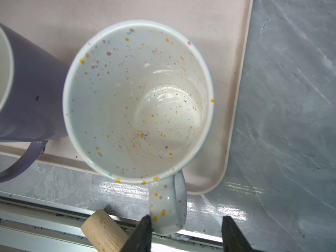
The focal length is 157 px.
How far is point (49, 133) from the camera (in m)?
0.151
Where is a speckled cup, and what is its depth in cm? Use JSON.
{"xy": [138, 96], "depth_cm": 15.2}
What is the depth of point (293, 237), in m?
0.173
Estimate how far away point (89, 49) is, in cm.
9.3
